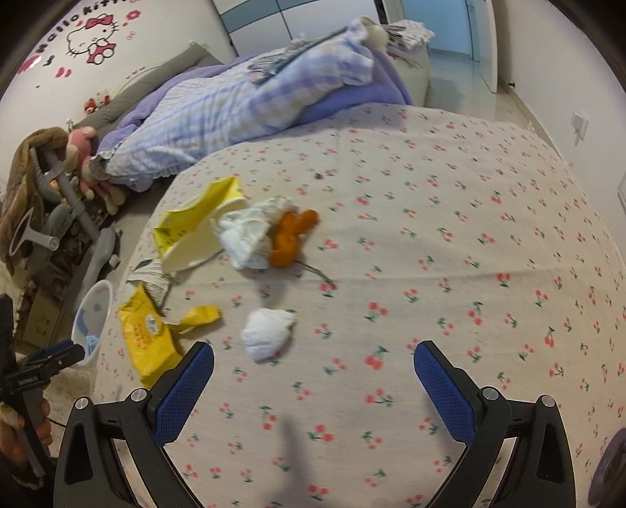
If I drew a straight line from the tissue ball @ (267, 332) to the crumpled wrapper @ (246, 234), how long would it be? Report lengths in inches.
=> 3.0 in
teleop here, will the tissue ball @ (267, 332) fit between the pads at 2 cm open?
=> No
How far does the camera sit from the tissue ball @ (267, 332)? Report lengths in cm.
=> 17.0 cm
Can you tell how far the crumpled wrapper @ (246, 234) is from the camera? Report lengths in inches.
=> 7.2 in
